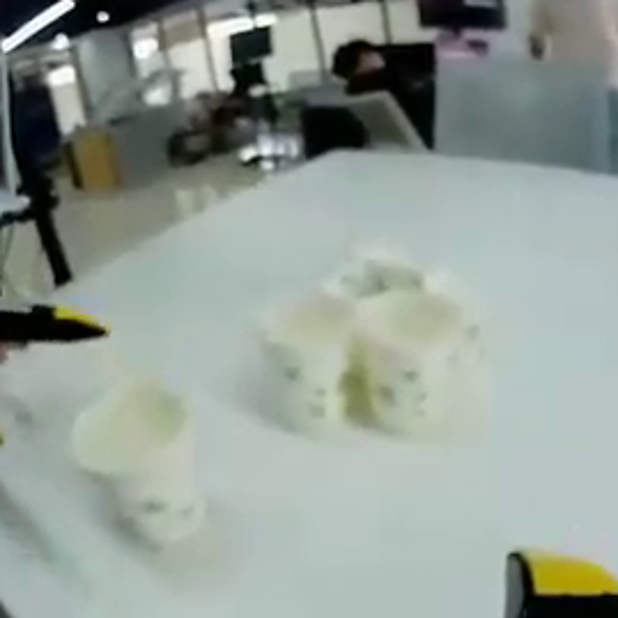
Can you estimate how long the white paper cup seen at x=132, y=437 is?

Approx. 10.3 centimeters.

